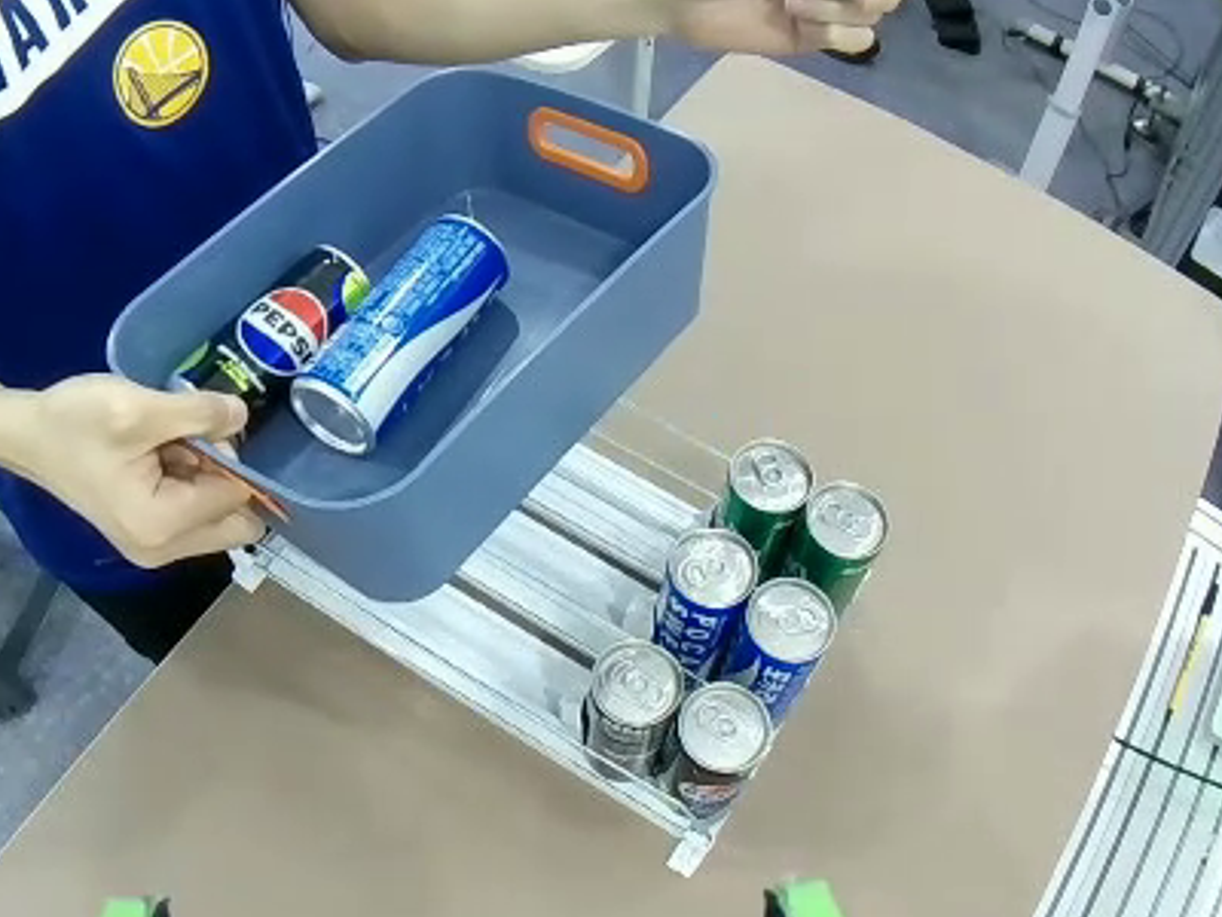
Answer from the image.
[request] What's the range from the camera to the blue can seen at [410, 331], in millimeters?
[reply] Somewhere near 530 mm.
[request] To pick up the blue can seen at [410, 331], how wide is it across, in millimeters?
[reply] 44 mm, roughly.
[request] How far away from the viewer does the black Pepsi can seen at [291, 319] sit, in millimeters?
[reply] It's roughly 539 mm from the lens.
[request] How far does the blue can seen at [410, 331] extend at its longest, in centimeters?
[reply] Somewhere around 13.9 cm.
